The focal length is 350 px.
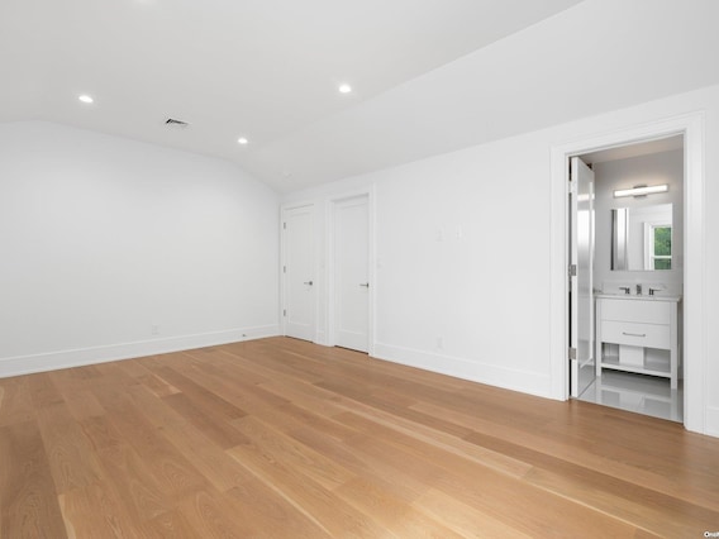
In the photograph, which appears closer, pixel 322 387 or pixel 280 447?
pixel 280 447

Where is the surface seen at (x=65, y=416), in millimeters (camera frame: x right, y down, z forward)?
(-2474, 1237, 2859)

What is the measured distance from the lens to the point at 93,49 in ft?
8.70

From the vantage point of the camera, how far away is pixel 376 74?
3.07 m

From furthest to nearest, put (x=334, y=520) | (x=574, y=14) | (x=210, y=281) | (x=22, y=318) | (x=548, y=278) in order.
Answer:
(x=210, y=281)
(x=22, y=318)
(x=548, y=278)
(x=574, y=14)
(x=334, y=520)

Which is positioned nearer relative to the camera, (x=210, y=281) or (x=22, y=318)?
(x=22, y=318)

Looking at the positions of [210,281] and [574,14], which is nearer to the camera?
[574,14]

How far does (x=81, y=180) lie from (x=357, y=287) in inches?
154

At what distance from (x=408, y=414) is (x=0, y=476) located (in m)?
2.73

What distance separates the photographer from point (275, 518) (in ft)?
5.64

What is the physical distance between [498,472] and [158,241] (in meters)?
4.99

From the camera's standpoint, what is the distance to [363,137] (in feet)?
13.9

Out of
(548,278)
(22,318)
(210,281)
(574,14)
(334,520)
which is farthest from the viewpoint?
(210,281)

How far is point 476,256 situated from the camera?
12.7 feet

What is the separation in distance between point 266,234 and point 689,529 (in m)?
5.86

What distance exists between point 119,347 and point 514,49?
5.51 metres

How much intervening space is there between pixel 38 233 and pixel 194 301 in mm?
2041

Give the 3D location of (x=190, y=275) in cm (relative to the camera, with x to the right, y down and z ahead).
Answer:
(-260, 9, 532)

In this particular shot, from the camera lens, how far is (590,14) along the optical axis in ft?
7.71

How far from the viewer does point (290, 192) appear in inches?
245

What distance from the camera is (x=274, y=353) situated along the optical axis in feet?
16.4

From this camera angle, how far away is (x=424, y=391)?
3.52m

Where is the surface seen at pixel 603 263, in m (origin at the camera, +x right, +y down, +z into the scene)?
(3.09, -0.07, 4.66)
